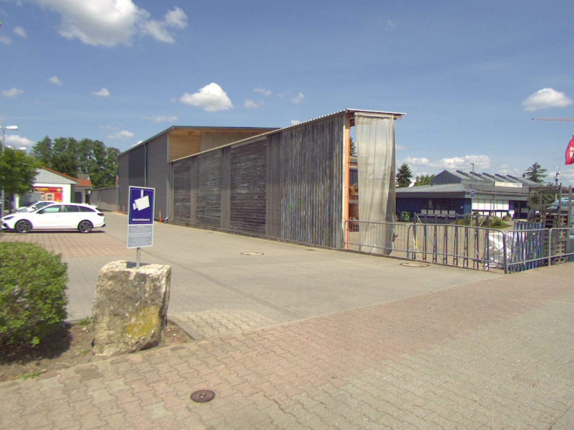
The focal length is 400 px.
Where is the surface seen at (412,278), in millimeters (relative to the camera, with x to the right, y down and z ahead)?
(2685, 1301, 8557)

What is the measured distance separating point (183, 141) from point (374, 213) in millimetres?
23393

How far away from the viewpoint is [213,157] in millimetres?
25017

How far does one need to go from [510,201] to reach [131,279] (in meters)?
51.9

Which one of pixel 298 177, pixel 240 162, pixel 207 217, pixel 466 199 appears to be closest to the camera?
pixel 298 177

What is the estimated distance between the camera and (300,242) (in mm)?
16724

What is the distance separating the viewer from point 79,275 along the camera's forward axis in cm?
808

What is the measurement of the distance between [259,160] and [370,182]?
7124 millimetres

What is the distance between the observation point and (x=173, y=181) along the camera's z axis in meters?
32.3

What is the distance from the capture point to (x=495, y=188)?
160ft

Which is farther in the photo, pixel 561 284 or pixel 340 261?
pixel 340 261

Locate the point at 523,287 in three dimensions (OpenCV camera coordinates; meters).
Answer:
(4.48, 1.33, 7.60)

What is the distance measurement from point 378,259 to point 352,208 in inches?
138

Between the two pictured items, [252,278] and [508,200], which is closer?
[252,278]

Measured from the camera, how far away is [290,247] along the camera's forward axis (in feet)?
49.8

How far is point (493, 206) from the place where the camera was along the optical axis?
4801 cm

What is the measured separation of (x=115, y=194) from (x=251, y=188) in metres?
39.8

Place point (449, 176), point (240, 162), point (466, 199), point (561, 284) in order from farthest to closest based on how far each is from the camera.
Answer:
point (449, 176) > point (466, 199) > point (240, 162) > point (561, 284)

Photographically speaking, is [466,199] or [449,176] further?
[449,176]

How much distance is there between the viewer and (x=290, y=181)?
57.6 feet

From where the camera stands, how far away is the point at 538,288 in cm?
752

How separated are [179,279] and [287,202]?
10.2 m

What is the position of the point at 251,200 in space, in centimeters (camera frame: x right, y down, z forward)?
(-187, -74, 2073)
